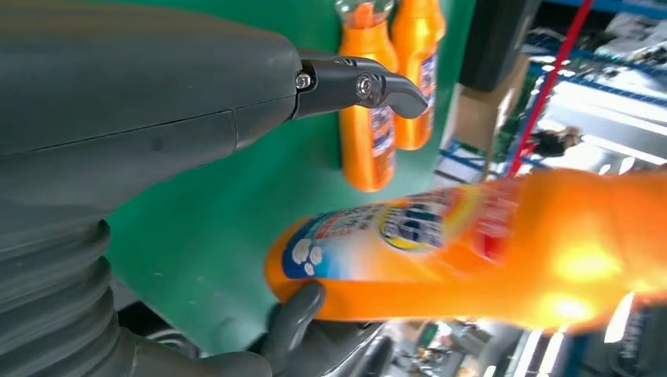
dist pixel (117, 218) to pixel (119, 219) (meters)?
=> 0.002 m or so.
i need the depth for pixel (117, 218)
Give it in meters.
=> Around 0.268 m.
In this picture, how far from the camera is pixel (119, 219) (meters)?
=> The camera is 0.270 m from pixel (119, 219).
